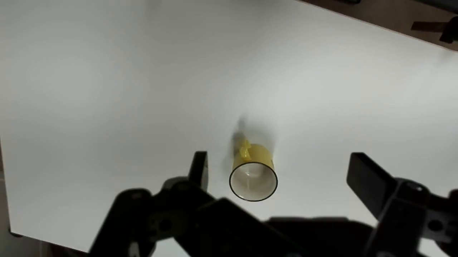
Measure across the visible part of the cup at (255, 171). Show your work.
True size ≈ 12.1 cm
Opposite edges: (249, 201), (261, 145)
Apparent size = √((261 − 249)² + (201 − 145)²) = 57 px
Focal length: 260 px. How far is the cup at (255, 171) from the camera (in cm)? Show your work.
Depth = focal length × true size ÷ apparent size = 260 × 12.1 ÷ 57 = 55.2 cm
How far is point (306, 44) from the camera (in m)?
0.485
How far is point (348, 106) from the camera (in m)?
0.531
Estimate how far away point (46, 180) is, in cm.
67.9
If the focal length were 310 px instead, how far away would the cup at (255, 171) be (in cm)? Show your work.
Depth = focal length × true size ÷ apparent size = 310 × 12.1 ÷ 57 = 65.8 cm
